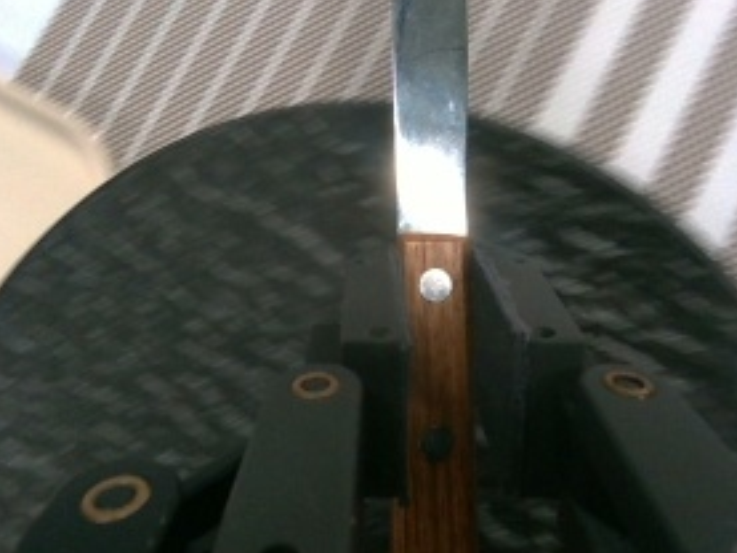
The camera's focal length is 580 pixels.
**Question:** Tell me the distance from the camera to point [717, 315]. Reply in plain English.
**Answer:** From where the picture was taken, point [717, 315] is about 11.9 cm away.

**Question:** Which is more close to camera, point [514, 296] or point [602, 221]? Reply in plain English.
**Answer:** In the comparison between point [514, 296] and point [602, 221], the closer to the camera is point [514, 296].

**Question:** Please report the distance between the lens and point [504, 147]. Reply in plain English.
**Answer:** The scene depth at point [504, 147] is 13.0 cm.

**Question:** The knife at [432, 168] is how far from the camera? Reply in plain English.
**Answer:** The knife at [432, 168] is at a depth of 9.9 cm.

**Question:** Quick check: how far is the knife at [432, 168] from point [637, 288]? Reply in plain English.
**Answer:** The distance of the knife at [432, 168] from point [637, 288] is about 5.9 cm.

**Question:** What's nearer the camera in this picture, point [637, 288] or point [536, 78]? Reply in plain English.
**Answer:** Of the two, point [637, 288] and point [536, 78], the one nearest the camera is point [637, 288].

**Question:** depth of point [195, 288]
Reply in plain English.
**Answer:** Measured from the camera, point [195, 288] is 14.4 cm away.

